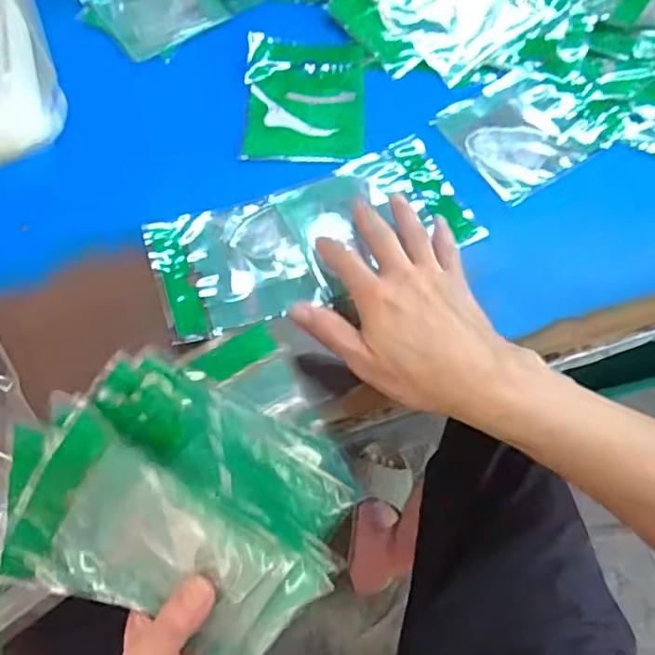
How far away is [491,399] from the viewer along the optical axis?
343mm

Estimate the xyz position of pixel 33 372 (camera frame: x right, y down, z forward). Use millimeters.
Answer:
(-197, 30, 404)

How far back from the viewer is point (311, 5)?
0.569 metres

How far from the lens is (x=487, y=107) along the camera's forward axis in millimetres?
532

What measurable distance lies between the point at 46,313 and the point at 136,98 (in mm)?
221

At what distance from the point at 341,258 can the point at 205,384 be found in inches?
5.01

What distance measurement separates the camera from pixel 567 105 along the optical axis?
526 mm

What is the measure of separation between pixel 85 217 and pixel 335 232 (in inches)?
7.74

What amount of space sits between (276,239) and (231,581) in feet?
0.815

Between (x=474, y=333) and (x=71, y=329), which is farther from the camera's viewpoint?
(x=71, y=329)

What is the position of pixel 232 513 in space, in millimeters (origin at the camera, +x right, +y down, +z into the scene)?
(-52, 101, 327)

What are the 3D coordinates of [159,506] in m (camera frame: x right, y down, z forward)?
(-0.090, 0.096, 0.323)

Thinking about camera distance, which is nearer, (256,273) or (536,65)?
(256,273)

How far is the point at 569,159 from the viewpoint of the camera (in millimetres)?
503

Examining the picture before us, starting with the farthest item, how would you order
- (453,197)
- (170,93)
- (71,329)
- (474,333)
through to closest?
1. (170,93)
2. (453,197)
3. (71,329)
4. (474,333)

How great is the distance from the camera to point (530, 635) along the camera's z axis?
0.497 metres

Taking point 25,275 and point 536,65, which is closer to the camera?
point 25,275

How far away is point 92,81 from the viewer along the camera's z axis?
0.534 m

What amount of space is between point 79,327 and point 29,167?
16.4 centimetres

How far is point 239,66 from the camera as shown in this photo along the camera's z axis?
0.546 metres

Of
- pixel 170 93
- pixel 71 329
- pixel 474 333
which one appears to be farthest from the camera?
pixel 170 93

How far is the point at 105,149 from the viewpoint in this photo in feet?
1.651

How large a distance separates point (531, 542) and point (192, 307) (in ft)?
1.265
